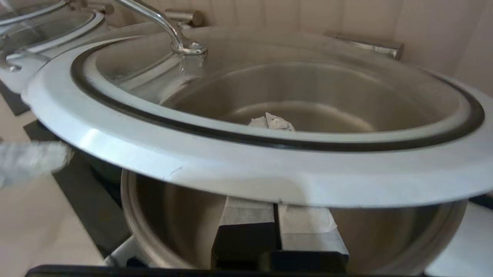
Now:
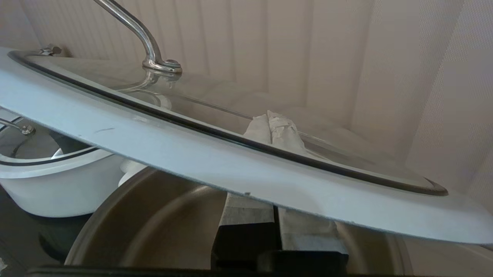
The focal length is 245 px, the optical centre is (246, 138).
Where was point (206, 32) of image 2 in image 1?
out of view
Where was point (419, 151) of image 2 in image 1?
[476, 54]
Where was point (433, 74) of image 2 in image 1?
out of view
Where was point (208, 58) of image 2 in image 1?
out of view
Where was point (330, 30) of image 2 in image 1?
out of view
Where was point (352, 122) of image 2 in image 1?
[398, 29]
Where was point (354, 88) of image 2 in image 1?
out of view
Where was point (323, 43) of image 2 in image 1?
out of view
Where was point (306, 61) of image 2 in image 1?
out of view
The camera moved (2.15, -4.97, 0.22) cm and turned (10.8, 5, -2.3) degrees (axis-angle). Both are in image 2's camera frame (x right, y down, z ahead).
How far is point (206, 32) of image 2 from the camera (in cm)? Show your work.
In image 1: out of view, so can't triangulate
Depth by eye ~ 47.8 cm
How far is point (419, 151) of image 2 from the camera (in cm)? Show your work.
In image 1: (476, 54)
Lens distortion: too large to triangulate
Depth by eye ~ 31.7 cm
